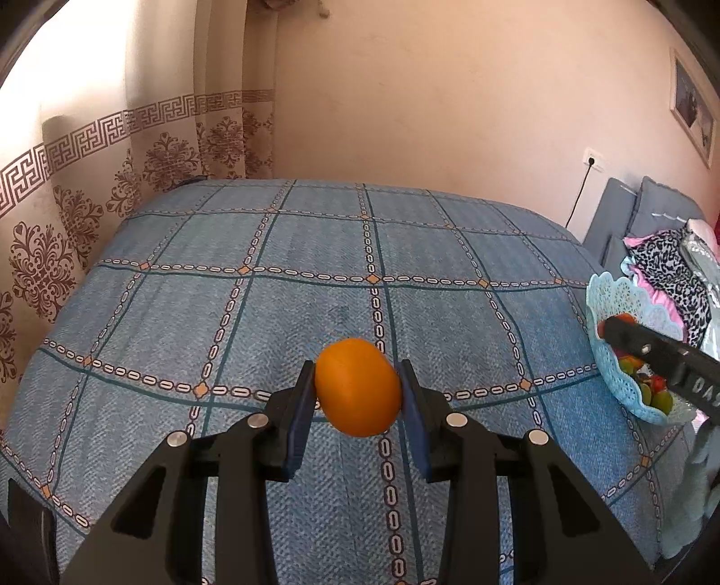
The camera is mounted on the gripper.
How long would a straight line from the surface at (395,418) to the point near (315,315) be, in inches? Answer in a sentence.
The 3D distance between the surface at (395,418) and the point near (315,315) comes to 5.3 inches.
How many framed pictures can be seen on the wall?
One framed picture can be seen.
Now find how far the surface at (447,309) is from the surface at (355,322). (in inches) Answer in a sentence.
The estimated distance from the surface at (447,309) to the surface at (355,322) is 3.6 inches.
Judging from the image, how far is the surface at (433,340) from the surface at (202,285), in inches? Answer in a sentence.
A string stretched from the surface at (433,340) to the surface at (202,285) would measure 8.5 inches.
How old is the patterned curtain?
The photo doesn't show how old the curtain is, so I can't tell.
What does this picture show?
A black gripper holds a round orange fruit in front of a surface covered with a blue denim-look cloth, with a light blue basket off to the right.
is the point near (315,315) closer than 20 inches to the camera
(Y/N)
Y
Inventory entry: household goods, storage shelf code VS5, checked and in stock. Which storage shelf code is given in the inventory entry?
The storage shelf code is VS5.
